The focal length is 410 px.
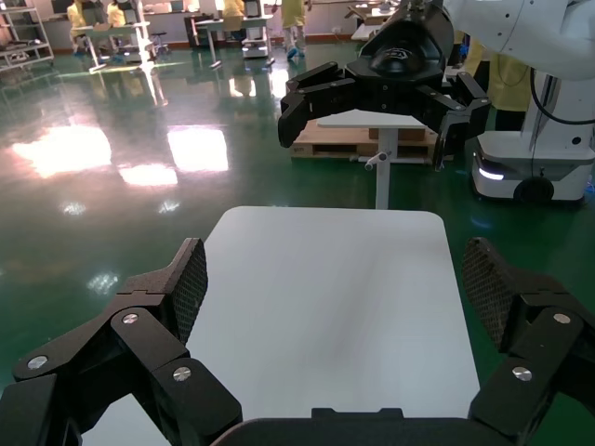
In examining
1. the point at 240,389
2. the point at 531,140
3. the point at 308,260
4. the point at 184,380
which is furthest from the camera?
the point at 531,140

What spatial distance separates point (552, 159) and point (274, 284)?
6.068 feet

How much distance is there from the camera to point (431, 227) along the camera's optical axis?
37.78 inches

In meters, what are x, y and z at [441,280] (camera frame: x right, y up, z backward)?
(0.288, -0.115, -0.805)

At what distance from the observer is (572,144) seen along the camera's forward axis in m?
1.985

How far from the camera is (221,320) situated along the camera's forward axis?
0.704m

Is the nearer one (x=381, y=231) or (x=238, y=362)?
(x=238, y=362)

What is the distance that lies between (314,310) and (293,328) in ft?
0.184

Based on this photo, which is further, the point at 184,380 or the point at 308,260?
the point at 308,260

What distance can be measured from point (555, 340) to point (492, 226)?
2.117m

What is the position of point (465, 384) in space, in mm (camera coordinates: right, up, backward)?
(254, -245, -604)

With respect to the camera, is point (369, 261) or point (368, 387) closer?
point (368, 387)

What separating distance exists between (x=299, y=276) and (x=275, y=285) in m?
0.054

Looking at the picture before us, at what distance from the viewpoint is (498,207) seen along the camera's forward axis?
214.7 cm

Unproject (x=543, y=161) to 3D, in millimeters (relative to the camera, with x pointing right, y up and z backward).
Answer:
(1241, 312, -2017)

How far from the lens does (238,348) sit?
2.149 feet

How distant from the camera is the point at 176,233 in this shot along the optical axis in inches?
88.86

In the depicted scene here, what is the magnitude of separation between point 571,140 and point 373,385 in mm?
1967

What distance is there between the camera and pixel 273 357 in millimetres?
643

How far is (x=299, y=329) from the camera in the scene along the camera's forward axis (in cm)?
69.2

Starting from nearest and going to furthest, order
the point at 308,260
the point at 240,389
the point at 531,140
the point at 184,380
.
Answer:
the point at 184,380 < the point at 240,389 < the point at 308,260 < the point at 531,140

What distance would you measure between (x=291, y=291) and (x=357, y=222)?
283mm

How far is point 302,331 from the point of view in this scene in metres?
0.690
